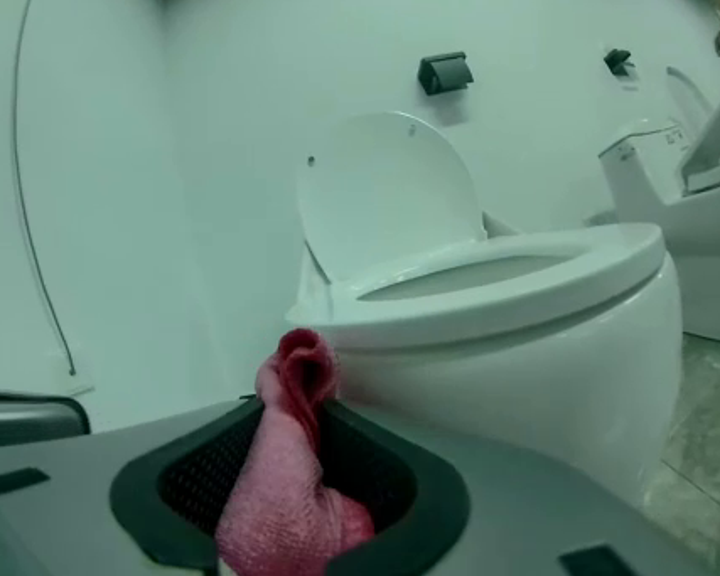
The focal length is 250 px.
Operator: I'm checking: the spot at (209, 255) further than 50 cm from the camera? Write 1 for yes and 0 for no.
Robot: 1
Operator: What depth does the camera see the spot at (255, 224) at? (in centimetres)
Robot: Depth: 81.5 cm.
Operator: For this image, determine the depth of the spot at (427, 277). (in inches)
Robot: Roughly 15.1 in.
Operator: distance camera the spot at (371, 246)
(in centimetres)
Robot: Estimated at 50.4 cm.
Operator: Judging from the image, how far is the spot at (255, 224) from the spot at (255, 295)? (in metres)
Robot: Approximately 0.252 m.
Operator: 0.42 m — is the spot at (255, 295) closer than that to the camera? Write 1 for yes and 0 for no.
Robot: 0
